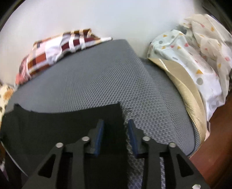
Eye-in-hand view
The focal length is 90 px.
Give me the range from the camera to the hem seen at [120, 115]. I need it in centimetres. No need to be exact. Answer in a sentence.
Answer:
It's about 16 cm away.
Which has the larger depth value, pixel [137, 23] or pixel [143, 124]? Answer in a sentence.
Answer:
Pixel [137, 23], it's more distant.
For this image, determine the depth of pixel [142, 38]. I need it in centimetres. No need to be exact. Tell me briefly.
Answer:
Depth: 49 cm.
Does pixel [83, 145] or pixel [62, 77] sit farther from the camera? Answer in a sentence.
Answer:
I'd go with pixel [62, 77].
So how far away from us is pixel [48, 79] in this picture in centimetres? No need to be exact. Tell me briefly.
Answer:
Roughly 30 cm.
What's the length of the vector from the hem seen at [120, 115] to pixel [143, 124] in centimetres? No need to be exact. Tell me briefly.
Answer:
Roughly 4 cm.
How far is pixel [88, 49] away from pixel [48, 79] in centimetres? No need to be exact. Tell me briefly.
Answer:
About 25 cm, straight-line.
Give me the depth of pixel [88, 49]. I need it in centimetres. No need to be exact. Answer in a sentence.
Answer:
That's 40 cm.
